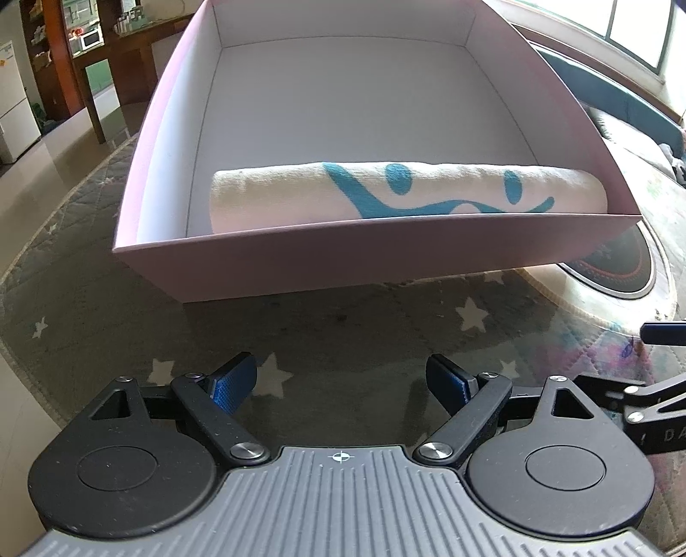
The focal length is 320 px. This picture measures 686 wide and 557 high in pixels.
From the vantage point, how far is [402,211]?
14.3 centimetres

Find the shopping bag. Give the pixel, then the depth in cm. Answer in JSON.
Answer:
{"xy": [407, 195], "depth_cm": 14.1}

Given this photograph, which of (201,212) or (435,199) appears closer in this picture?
(435,199)

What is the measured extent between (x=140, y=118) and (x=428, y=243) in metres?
2.933

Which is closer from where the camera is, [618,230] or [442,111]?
[618,230]

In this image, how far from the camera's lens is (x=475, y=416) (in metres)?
0.076

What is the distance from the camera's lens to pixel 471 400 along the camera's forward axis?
0.085 m

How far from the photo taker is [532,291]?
0.205 metres

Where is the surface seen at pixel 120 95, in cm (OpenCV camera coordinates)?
(-228.4, -197.3, 230.8)

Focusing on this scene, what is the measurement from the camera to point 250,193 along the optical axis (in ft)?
0.441

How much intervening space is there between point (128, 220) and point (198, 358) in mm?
87

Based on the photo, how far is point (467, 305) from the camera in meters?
0.196

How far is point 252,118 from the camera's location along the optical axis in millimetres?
243

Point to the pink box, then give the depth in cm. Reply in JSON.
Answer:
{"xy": [343, 266], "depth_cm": 16.0}

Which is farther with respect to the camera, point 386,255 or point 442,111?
point 442,111

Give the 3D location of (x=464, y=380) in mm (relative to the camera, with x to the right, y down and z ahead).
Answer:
(44, 33, 106)

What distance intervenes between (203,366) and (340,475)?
0.137 m

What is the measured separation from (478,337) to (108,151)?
258.7 cm

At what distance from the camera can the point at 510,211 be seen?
0.493 ft
